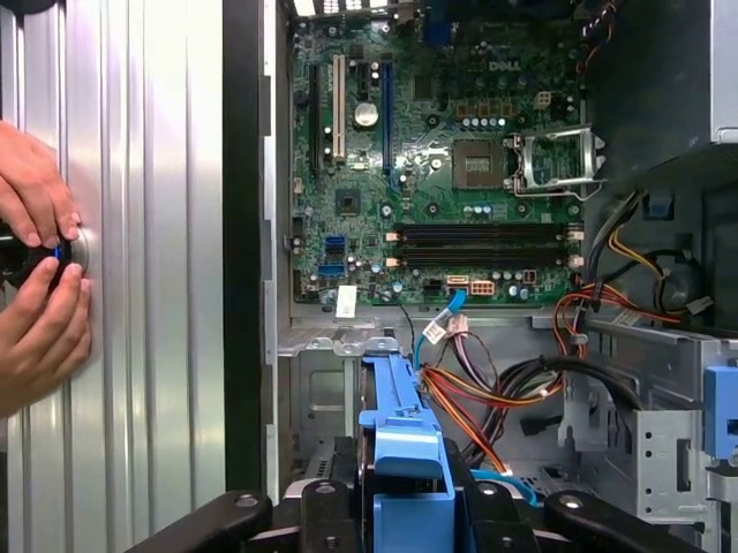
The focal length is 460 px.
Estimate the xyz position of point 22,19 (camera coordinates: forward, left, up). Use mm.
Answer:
(414, 317, 242)

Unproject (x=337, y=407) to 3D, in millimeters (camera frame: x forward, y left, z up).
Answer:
(403, 28, -110)

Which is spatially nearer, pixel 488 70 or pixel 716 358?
pixel 716 358

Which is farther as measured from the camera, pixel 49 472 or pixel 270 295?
pixel 49 472

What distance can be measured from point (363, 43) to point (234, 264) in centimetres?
25.7

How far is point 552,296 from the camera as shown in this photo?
383mm

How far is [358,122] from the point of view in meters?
0.380

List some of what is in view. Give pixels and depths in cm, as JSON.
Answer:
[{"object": "ribbed table", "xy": [138, 172], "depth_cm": 41.2}]

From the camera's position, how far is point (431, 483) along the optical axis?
12.1 centimetres

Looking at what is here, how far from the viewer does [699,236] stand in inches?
15.15

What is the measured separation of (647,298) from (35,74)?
582 millimetres

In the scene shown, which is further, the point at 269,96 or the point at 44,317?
the point at 44,317

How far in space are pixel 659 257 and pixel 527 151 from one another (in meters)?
0.148

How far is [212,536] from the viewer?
90 millimetres

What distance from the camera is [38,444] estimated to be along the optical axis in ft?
1.362

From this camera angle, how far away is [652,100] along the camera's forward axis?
0.293 m

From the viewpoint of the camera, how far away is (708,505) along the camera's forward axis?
0.783 feet

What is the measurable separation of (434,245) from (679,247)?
212 mm
